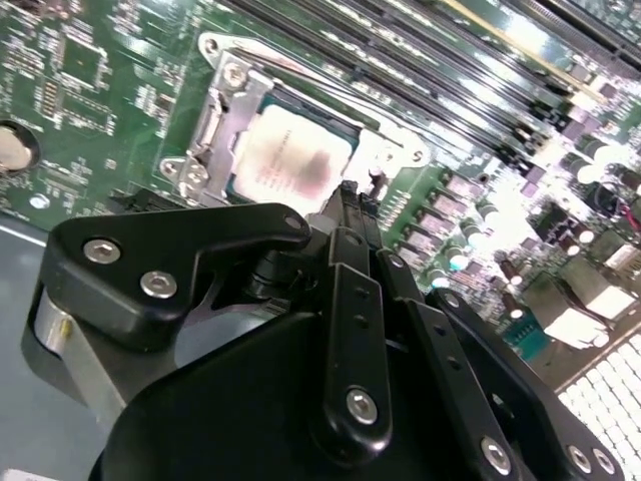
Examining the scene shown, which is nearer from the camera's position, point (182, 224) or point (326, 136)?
point (182, 224)

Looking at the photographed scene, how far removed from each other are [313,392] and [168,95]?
0.14 m

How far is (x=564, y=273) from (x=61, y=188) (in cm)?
24.6

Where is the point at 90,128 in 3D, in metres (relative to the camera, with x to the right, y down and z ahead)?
(-0.099, -0.047, 0.170)

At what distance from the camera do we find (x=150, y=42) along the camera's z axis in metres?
0.15

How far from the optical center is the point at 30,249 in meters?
0.19

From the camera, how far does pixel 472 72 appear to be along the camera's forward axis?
0.15 metres

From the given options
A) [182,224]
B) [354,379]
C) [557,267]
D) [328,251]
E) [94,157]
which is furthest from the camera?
[557,267]

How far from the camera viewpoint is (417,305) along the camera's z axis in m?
0.10

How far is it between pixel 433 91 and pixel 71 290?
14.1 centimetres

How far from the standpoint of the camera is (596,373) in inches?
7.06

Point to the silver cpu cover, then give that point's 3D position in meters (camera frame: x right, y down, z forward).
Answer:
(225,111), at (-0.037, -0.051, 0.160)

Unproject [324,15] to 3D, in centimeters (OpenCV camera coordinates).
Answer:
(0.2, -8.1, 14.3)

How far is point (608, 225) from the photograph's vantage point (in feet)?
0.60

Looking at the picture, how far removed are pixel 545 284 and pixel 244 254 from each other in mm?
164

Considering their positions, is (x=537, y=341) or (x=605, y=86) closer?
(x=605, y=86)

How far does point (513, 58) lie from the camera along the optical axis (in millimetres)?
148

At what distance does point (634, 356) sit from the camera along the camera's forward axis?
0.17 metres
